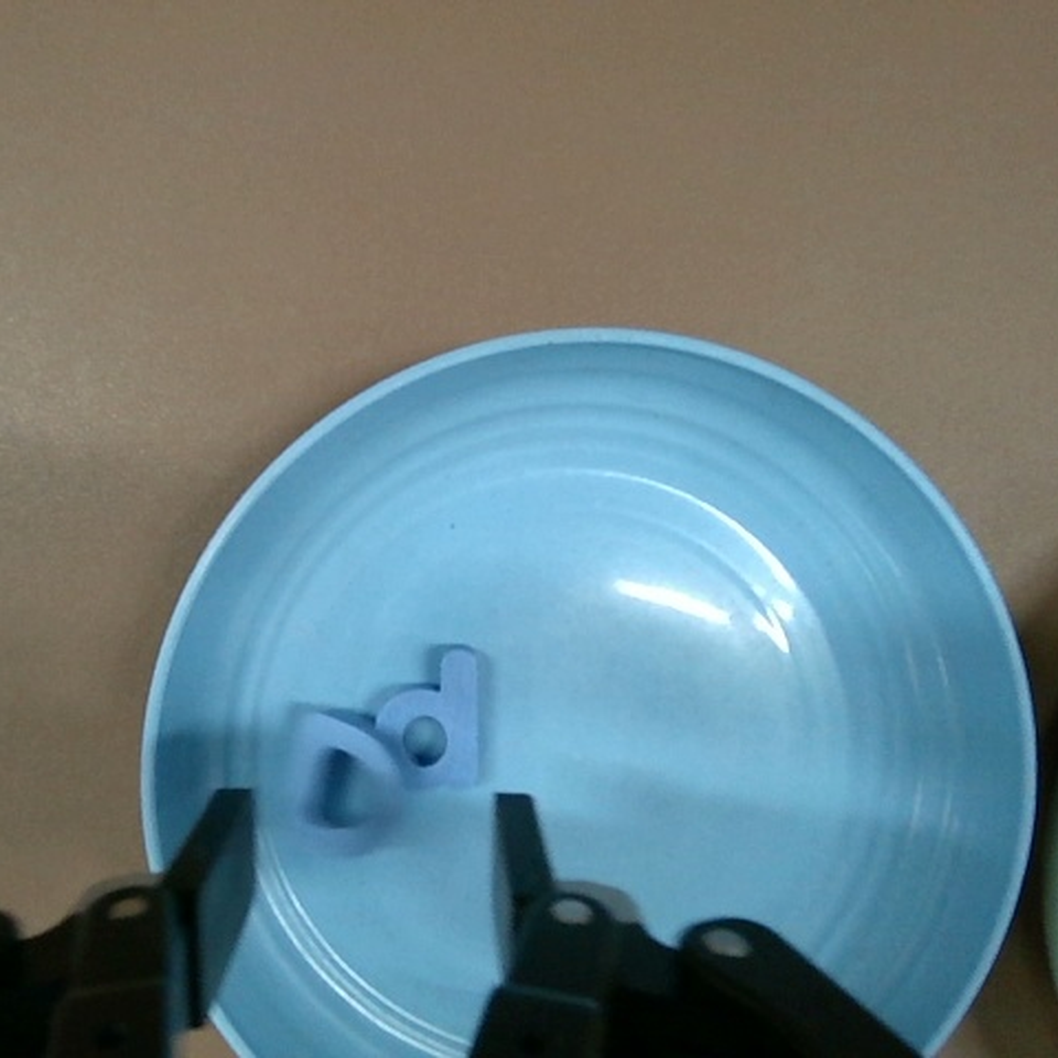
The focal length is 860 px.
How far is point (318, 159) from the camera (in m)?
0.21
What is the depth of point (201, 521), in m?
0.21
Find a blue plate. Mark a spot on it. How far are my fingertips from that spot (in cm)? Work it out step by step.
Where the fingertips would meet: pixel (372, 861), depth ≈ 16.4 cm
Blue plate: pixel (752, 728), depth ≈ 21.0 cm
Ahead = object depth − fingertip depth = 21.0 − 16.4 = 4.6 cm
Right of the fingertips ≈ 9.1 cm
Down from the fingertips ≈ -1.5 cm
Distance = √(ahead² + right² + down²) = √(4.6² + 9.1² + (-1.5)²) = 10.3 cm
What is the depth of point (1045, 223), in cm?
21.3
